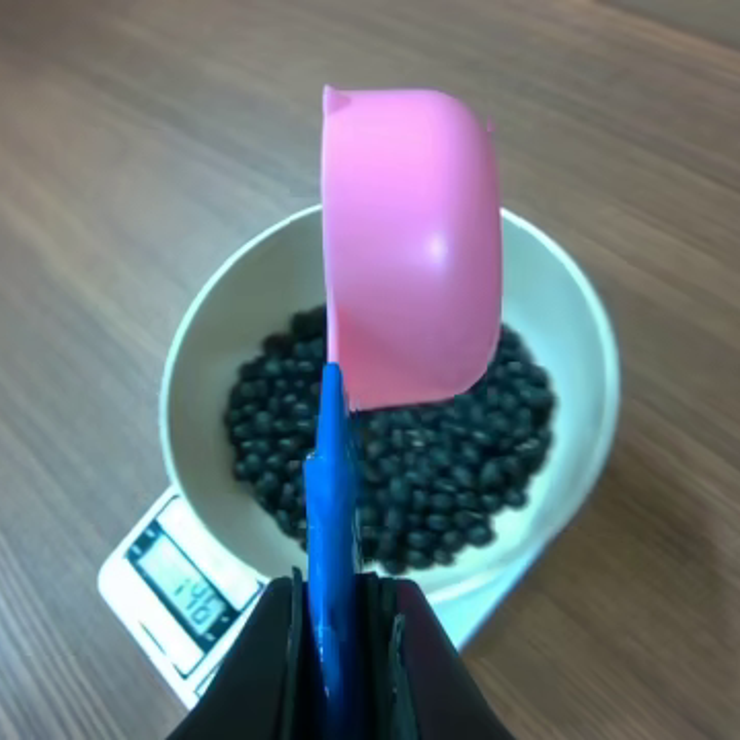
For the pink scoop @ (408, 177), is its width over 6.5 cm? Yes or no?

No

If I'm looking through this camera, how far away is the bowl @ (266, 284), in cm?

The bowl @ (266, 284) sits about 29.6 cm away.

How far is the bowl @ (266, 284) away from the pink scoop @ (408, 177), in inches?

That's roughly 6.9 in.

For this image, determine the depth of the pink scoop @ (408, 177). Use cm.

Roughly 12.7 cm.

